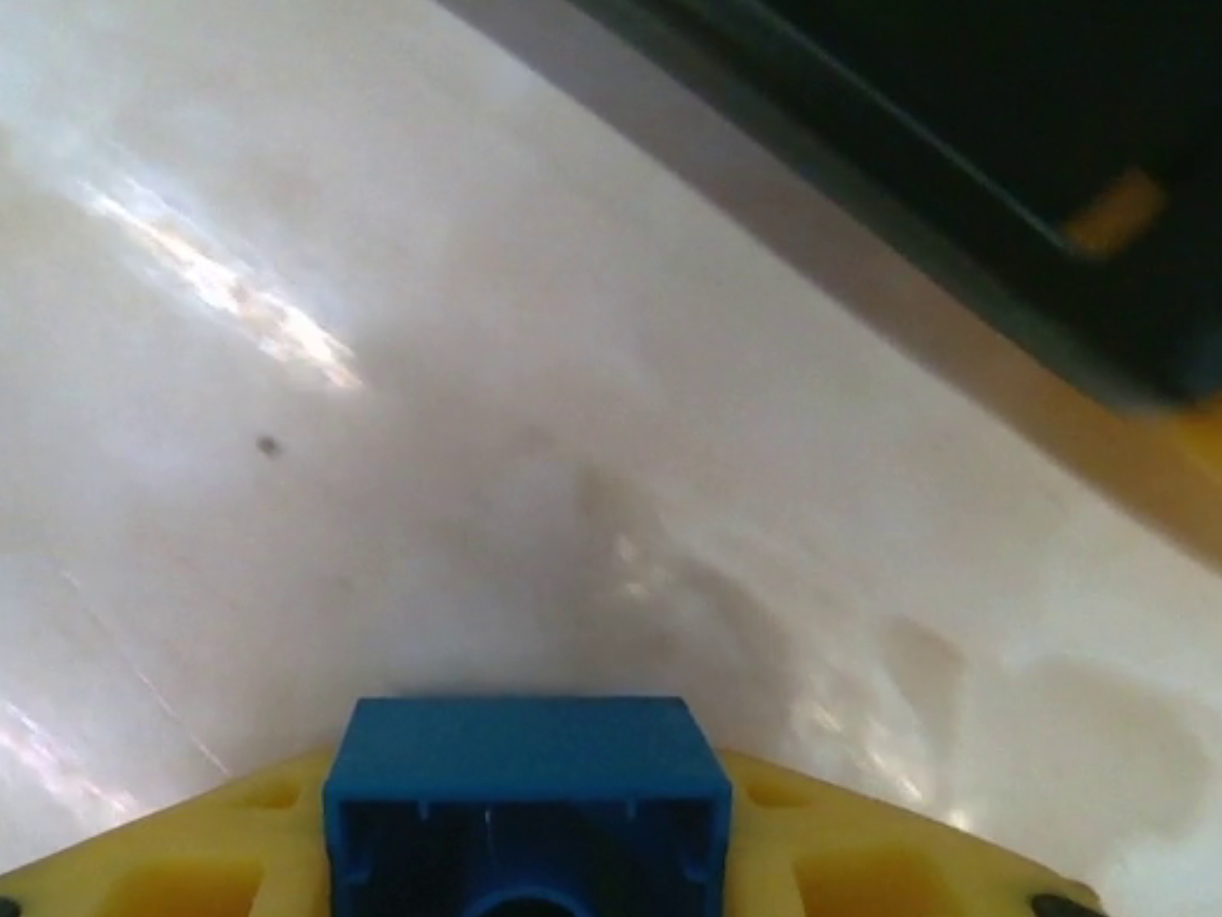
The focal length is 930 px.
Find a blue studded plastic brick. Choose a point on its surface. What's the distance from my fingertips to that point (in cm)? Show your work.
Where the fingertips would meet: at (506, 801), depth ≈ 9.3 cm
Blue studded plastic brick: at (528, 847), depth ≈ 7.5 cm
Forward = object depth − fingertip depth = 7.5 − 9.3 = -1.8 cm
Right of the fingertips ≈ 0.2 cm
Down from the fingertips ≈ -0.3 cm
Straight-line distance = √(forward² + right² + down²) = √((-1.8)² + 0.2² + (-0.3)²) = 1.8 cm
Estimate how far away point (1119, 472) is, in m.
0.096
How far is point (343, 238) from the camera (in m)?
0.094
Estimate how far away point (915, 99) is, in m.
0.060
